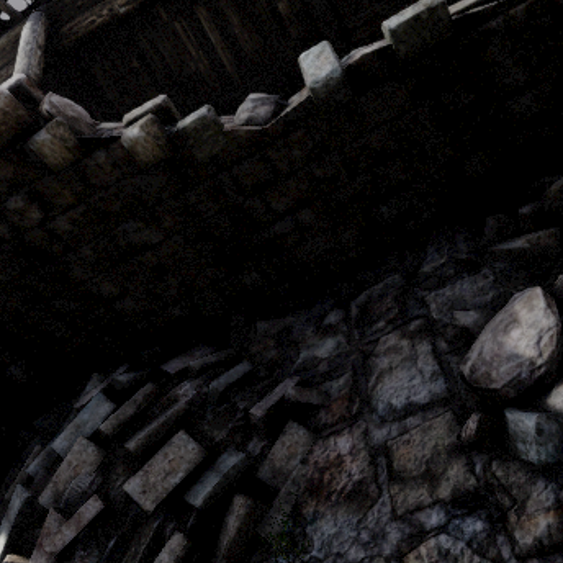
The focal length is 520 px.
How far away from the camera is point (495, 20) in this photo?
15.5 feet

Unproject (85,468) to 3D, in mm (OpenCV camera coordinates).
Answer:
(-1924, 1866, 5233)

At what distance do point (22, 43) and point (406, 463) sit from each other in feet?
30.3

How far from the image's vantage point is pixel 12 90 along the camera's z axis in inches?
212

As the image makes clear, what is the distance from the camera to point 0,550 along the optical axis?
202 inches

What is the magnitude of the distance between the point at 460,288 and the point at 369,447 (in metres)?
1.90

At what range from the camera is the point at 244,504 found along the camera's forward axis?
4.48 metres

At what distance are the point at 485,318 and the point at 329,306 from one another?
192 cm

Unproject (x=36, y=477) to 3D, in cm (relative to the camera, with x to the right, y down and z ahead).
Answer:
(-245, 198, 533)

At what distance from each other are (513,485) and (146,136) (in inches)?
174

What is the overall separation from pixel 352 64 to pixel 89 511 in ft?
15.5

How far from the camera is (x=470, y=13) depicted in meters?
4.69

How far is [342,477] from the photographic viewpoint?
4.56 meters

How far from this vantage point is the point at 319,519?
438 cm

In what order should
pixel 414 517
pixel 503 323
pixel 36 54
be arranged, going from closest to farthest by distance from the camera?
1. pixel 414 517
2. pixel 503 323
3. pixel 36 54

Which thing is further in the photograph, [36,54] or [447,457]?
[36,54]

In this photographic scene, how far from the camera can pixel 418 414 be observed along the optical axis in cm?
461

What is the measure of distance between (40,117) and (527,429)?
5204 millimetres

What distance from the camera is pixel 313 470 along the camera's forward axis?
475cm

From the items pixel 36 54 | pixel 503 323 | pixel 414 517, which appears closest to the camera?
pixel 414 517

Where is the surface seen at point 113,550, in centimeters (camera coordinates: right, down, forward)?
(-147, 239, 465)

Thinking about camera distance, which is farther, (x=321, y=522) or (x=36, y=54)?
(x=36, y=54)
